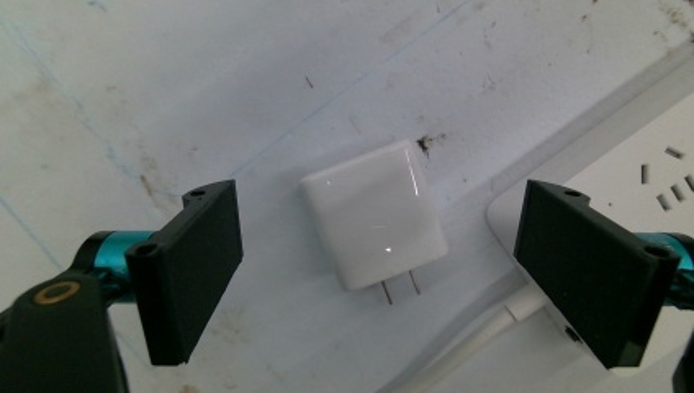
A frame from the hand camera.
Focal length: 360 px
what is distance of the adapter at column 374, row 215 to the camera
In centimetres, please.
13.7cm.
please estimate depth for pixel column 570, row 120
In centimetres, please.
Looks like 16.5cm.
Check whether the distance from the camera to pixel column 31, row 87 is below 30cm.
yes
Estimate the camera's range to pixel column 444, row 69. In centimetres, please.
Close to 16.2cm.
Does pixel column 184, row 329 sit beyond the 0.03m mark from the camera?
yes
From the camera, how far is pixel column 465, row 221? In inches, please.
I'd estimate 6.5in.
